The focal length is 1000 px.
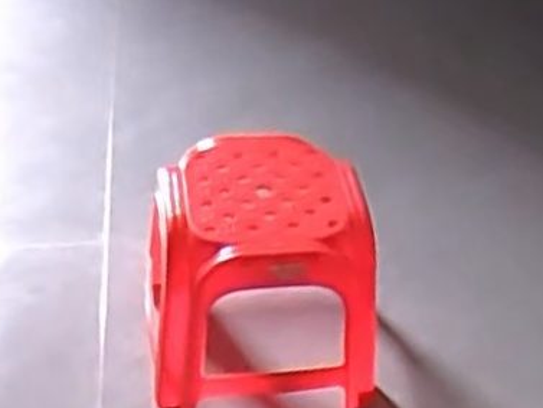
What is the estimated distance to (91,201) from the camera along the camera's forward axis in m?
1.63

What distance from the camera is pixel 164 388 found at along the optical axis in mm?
1285

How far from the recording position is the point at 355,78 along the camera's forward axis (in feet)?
6.86

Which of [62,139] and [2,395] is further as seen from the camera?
[62,139]

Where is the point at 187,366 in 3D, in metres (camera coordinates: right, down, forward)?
(-0.102, 0.199, 1.224)

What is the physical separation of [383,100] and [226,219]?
919mm

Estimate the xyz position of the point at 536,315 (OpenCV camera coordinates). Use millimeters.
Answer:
(427, 179, 1585)

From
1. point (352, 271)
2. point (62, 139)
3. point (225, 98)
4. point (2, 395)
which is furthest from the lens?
point (225, 98)

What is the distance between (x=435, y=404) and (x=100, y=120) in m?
0.77

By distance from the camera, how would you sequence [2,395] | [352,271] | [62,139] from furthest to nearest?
[62,139]
[2,395]
[352,271]

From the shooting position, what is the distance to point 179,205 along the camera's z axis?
127.2 cm

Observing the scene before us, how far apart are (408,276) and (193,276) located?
545 millimetres

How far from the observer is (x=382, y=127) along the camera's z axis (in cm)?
196.8

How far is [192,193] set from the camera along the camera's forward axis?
1272mm

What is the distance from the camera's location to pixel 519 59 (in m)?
2.17

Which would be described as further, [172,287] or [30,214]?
[30,214]

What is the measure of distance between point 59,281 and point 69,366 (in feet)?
0.61

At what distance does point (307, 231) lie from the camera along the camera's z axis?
119.0 cm

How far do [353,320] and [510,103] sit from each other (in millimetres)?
1001

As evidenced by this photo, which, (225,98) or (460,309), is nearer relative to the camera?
(460,309)

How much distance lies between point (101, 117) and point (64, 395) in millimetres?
586

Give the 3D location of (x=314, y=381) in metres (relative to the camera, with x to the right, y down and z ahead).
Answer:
(0.055, 0.226, 1.266)

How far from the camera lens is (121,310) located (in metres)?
1.45
